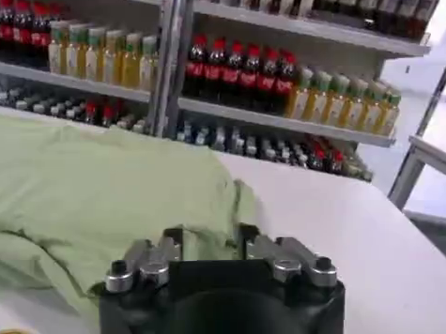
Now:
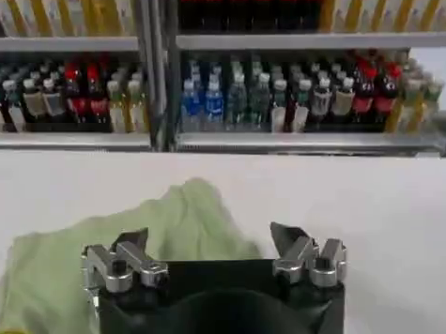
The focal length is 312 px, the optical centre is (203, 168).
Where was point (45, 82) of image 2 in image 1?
[68, 111]
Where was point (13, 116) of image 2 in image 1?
hidden
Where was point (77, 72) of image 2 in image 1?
[94, 110]
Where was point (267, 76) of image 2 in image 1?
[242, 141]
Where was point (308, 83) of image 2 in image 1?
[273, 152]
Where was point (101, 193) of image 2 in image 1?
[123, 148]
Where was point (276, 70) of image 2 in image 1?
[250, 139]
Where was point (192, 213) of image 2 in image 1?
[171, 163]
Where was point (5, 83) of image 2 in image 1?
[35, 106]
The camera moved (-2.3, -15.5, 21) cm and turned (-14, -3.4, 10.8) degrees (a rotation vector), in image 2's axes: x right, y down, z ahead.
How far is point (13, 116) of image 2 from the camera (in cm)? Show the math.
Same point in image 1: hidden, so can't triangulate
Depth by eye ≈ 109.0 cm
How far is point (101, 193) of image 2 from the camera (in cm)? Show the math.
Same point in image 1: (123, 148)
Lens distortion: small
With the camera's turn undone = (123, 148) rotated by (14, 3.4, -10.8) degrees = (130, 84)
Parallax in y = 84 - 193 = -109 px
Pixels from centre = 84 - 168 = -84 px
Depth = (focal length * move down - pixels from centre * move ahead) / parallax = (312 * (-15.5) - (-84) * 21) / (-109) = (-4836 - (-1764)) / (-109) = -3072 / (-109) = 28.2 cm
